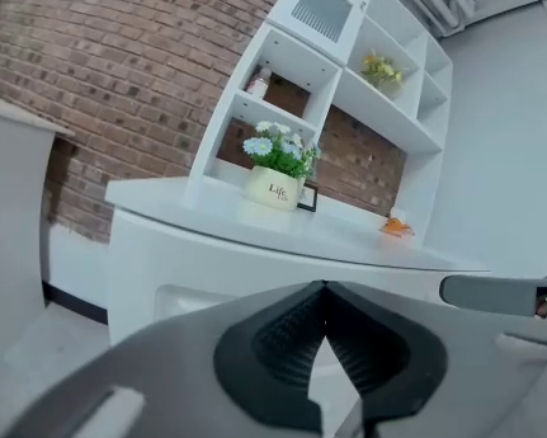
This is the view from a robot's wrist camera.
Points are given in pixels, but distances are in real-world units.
Q1. How distant is the spot at pixel (325,182) from the spot at pixel (476,168)?
A1. 97.9cm

Q2. Between the spot at pixel (476,168) and the spot at pixel (493,287), what's closest to the camera?
A2. the spot at pixel (493,287)

Q3. Depth to the spot at pixel (394,147), please.
A3. 98.0cm

Q4. Is the spot at pixel (325,182) or is the spot at pixel (192,189) the farther one from the camera?
A4. the spot at pixel (325,182)

Q5. Say the depth of the spot at pixel (291,121).
A5. 51.0cm

